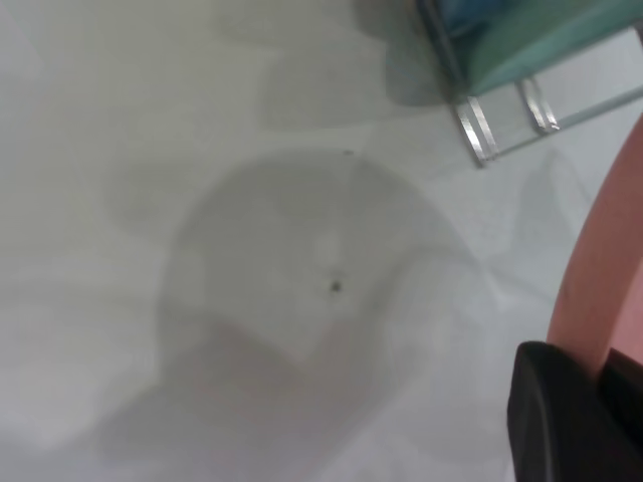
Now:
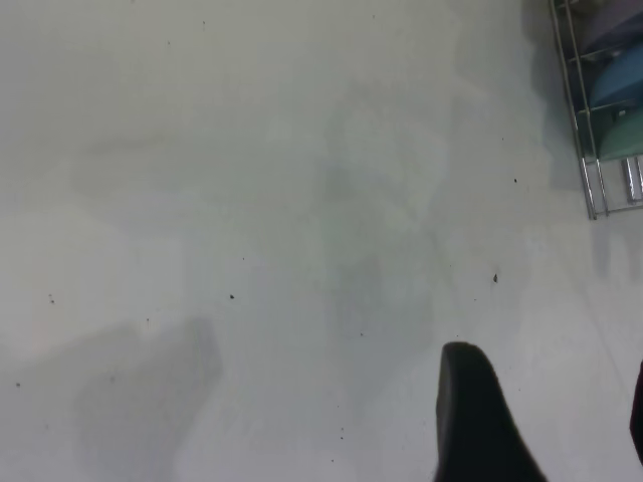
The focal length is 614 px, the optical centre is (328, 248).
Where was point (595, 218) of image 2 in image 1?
[483, 165]
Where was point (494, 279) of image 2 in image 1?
[337, 283]
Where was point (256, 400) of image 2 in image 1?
out of view
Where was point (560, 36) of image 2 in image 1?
out of view
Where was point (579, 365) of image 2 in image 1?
[494, 348]
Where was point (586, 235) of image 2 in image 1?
[476, 188]
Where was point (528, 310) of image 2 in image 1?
[402, 306]
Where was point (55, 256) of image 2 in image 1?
out of view
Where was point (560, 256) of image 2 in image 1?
[439, 225]
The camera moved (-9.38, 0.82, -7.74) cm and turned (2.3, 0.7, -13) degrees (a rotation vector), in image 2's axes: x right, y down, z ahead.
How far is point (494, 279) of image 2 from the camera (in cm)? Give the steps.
In image 1: (337, 283)
Lens distortion: small
With the camera's turn undone = (337, 283) rotated by (-2.3, -0.7, 13) degrees = (319, 308)
Disparity in x = 319 − 494 = -175 px
Pixels from centre = 319 − 328 = -9 px
Depth = (focal length × move right − pixels from centre × move ahead) ÷ disparity = (614 × (-9.38) − (-9) × (-7.74)) ÷ (-175) = (-5759.32 − 69.66) ÷ (-175) = -5828.98 ÷ (-175) = 33.3 cm
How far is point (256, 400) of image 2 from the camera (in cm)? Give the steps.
In image 1: out of view, so can't triangulate
Depth by eye ≈ 21.3 cm
